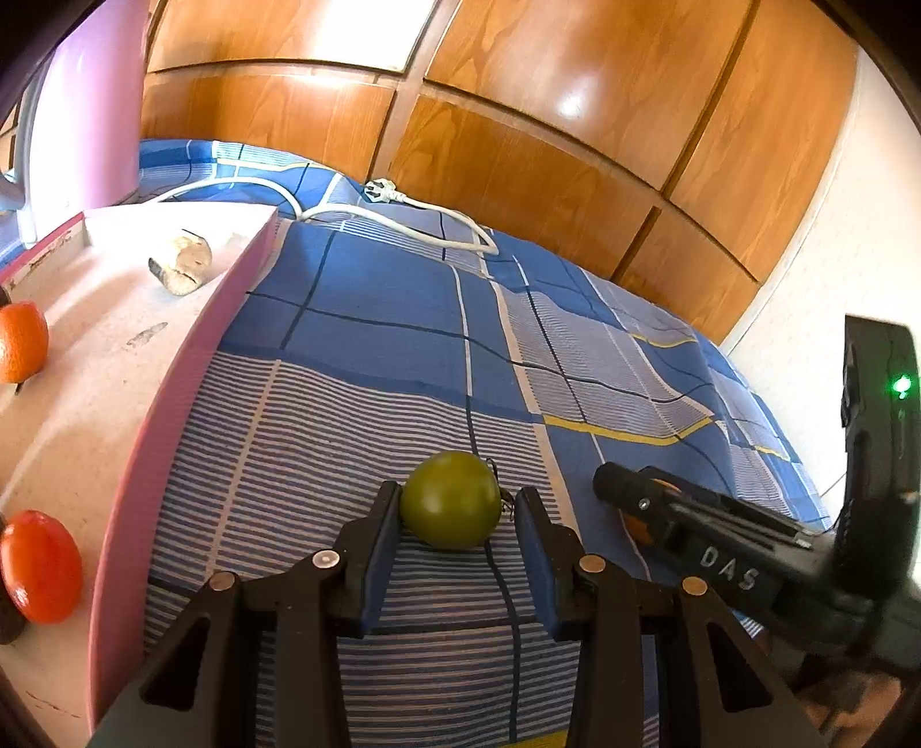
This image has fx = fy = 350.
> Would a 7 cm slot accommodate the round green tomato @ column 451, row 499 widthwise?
Yep.
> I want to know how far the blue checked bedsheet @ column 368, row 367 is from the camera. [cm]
Looks like 16.6 cm.
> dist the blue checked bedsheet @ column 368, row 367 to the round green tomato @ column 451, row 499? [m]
I'd say 0.088 m.
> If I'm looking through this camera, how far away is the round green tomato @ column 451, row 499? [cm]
Roughly 10.2 cm.
